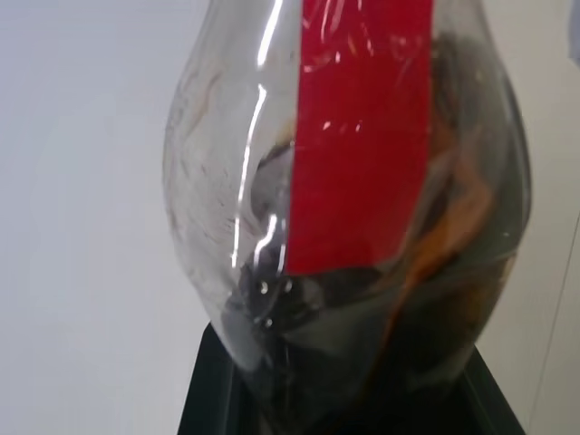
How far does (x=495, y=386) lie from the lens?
72 millimetres

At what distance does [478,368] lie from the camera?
0.247ft
